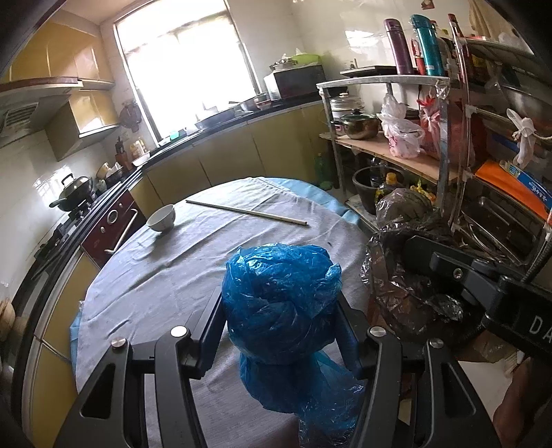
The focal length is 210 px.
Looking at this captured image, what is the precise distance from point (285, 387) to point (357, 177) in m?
1.109

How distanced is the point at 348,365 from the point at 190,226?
24.64 inches

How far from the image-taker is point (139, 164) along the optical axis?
143.6 cm

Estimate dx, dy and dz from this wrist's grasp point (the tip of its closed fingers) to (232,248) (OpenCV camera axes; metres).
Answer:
(-0.097, -0.007, 0.341)

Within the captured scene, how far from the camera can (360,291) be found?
0.294 metres

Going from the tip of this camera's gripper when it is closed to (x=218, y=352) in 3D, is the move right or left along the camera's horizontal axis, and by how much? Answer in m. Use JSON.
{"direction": "left", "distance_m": 0.087}

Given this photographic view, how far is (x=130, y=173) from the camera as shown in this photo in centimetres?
112.0

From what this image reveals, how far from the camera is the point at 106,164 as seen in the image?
4.418 ft

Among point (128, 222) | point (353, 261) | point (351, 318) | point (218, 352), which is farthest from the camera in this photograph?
point (128, 222)

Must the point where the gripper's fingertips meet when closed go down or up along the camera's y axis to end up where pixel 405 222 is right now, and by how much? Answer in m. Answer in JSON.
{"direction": "up", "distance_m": 0.044}

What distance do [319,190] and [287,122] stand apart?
1.124 meters

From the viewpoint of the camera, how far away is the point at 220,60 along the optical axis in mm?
1470

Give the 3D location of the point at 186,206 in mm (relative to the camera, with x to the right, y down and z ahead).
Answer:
(-339, -114, 756)

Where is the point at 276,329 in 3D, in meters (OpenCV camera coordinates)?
(0.001, 0.040, 0.084)

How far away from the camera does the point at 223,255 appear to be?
1.513 ft

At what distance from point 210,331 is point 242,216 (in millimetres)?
500

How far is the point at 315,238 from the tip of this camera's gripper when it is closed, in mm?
297

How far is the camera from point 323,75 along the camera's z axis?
1380mm

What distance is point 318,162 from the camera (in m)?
1.598

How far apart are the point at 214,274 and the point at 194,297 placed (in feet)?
0.216

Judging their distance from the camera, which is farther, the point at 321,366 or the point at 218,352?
the point at 218,352

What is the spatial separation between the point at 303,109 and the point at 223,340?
158.6 cm

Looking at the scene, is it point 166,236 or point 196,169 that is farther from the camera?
point 196,169

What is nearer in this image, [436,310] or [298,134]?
[436,310]

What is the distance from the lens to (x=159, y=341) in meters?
0.067

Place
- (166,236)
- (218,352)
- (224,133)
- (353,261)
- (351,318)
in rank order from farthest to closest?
1. (224,133)
2. (166,236)
3. (353,261)
4. (218,352)
5. (351,318)

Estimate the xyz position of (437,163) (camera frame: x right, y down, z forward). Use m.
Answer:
(0.546, -0.246, 0.528)
